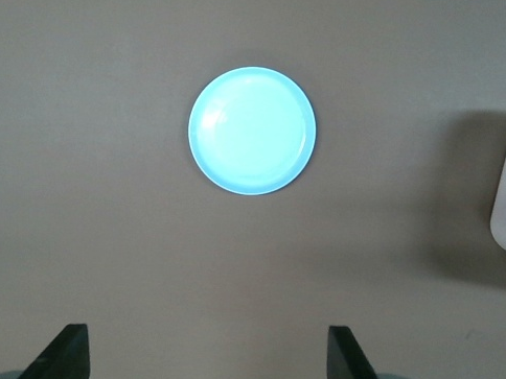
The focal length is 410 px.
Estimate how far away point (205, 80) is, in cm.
60.6
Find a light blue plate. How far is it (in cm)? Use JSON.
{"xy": [252, 127], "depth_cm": 60.3}
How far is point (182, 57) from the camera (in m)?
0.604
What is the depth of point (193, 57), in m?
0.603
